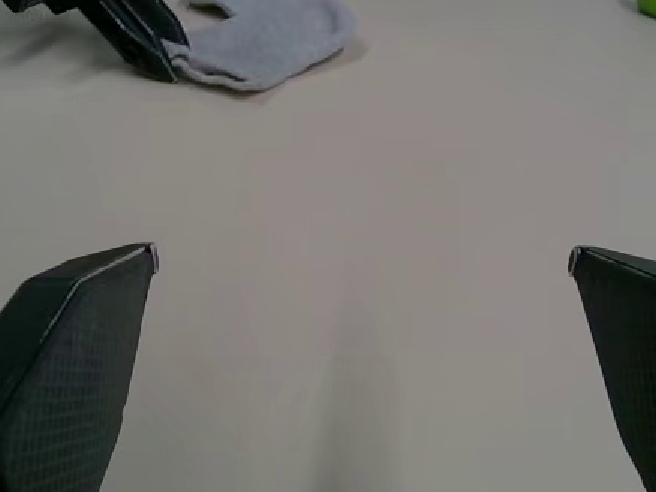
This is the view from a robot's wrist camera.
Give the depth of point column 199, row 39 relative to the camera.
39.8cm from the camera.
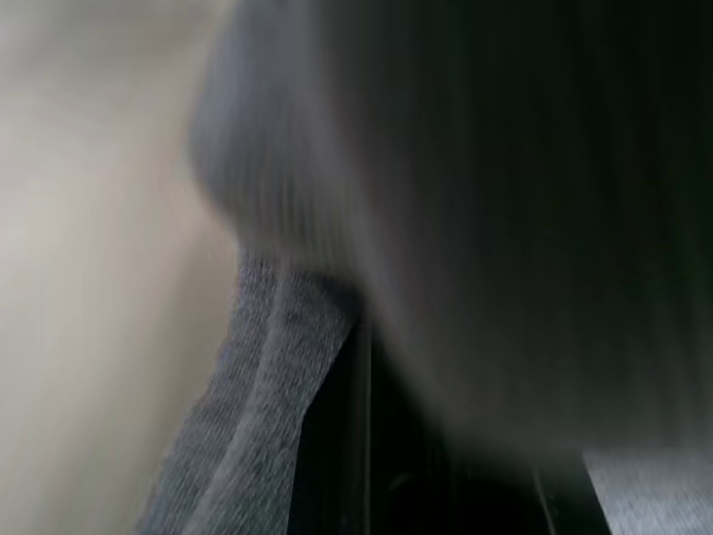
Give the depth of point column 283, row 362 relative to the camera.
8.2cm from the camera.
